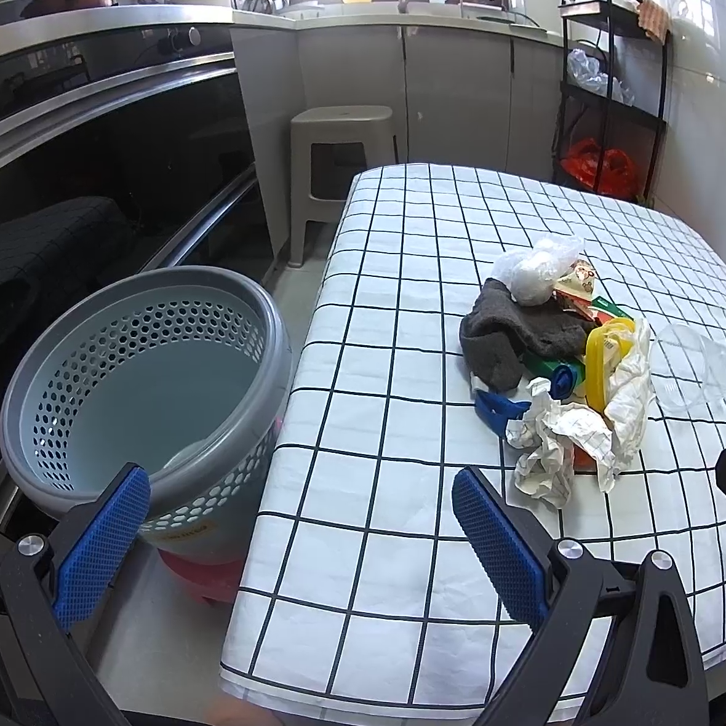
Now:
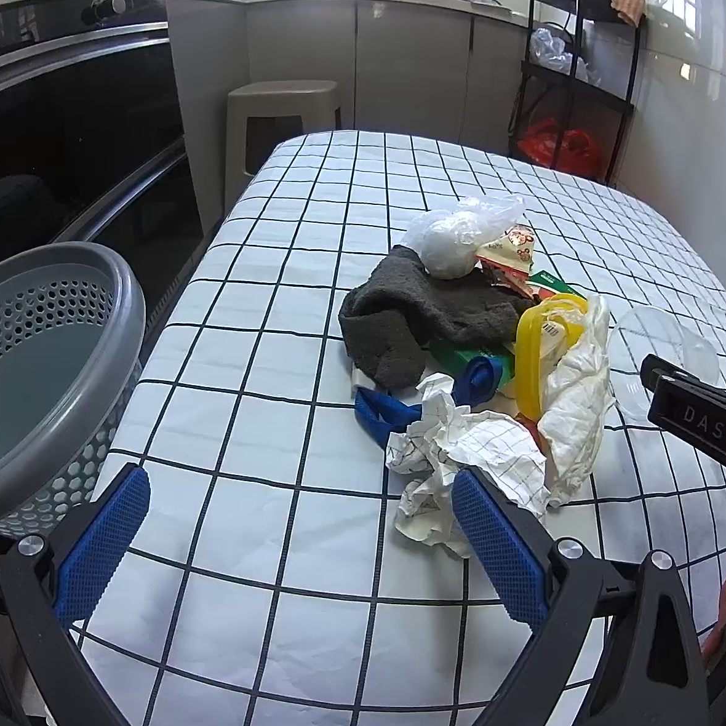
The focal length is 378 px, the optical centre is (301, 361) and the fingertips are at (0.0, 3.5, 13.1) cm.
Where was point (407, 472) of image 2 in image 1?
[521, 447]
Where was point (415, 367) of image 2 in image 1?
[516, 375]
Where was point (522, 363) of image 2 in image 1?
[591, 369]
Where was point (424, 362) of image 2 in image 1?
[521, 371]
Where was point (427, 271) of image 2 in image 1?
[514, 300]
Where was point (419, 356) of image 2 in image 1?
[518, 367]
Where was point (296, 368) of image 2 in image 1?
[426, 377]
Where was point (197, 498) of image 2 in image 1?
[367, 477]
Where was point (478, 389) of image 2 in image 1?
[562, 388]
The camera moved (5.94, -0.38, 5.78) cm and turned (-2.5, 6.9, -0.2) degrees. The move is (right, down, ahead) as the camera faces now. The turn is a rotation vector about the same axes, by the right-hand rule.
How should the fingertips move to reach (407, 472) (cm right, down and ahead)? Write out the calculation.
Same point in image 1: (521, 447)
Lens distortion: too large to triangulate
Depth by eye ≈ 14.4 cm
Right of the camera ≈ 4.3 cm
Down from the camera ≈ 4.5 cm
Offset = (right, down, depth) - fingertips = (4.3, 4.5, 14.4) - (0.0, 3.5, 13.1) = (4.3, 1.0, 1.3) cm
Between the fingers? maybe
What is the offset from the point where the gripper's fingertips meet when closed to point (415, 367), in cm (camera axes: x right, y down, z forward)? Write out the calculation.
Same point in image 1: (516, 375)
Lens distortion: too large to triangulate
Depth by eye ≈ 18.3 cm
Right of the camera ≈ 5.7 cm
Down from the camera ≈ 0.3 cm
Offset = (right, down, depth) - fingertips = (5.7, 0.3, 18.3) - (0.0, 3.5, 13.1) = (5.7, -3.2, 5.2) cm
Between the fingers? no
